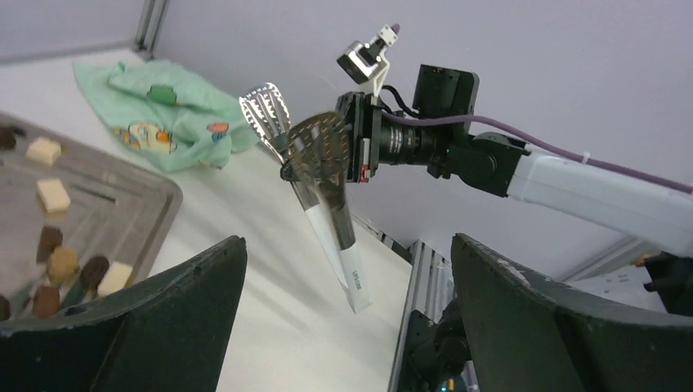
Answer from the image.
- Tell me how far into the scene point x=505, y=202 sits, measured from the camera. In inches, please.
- Roughly 28.3 inches.
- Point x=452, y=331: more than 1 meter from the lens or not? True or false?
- False.
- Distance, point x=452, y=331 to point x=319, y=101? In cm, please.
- Roughly 48.7 centimeters.
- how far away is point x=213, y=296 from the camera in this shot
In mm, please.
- Roughly 112 millimeters.
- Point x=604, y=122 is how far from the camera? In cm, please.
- Roughly 60.3 centimeters.
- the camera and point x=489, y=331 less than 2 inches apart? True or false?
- False.
